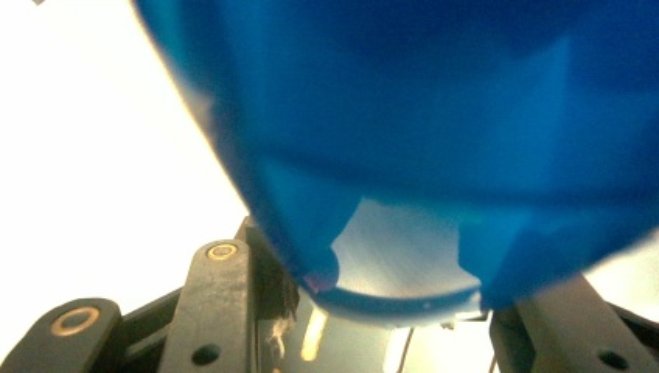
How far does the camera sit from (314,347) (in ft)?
0.535

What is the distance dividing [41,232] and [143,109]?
87mm

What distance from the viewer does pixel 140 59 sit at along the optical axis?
8.05 inches

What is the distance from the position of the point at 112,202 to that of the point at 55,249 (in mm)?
39

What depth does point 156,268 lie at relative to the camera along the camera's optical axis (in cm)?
17.6

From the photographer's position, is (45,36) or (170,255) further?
(45,36)

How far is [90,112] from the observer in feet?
0.652

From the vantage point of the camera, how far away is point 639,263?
16.2cm

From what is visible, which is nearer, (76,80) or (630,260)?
(630,260)

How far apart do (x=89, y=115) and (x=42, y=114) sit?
0.097ft

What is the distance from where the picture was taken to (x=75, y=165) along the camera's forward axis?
0.629ft

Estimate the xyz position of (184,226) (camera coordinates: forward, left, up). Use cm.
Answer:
(18.0, 7.8, -2.1)

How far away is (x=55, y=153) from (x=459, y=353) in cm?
24.4

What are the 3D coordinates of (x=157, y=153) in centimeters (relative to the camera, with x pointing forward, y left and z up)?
(19.0, 9.7, 1.9)

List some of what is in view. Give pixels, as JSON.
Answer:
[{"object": "blue bottle", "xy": [435, 131]}]

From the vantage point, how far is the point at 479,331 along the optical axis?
0.525 ft

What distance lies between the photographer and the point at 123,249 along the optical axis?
0.589 ft
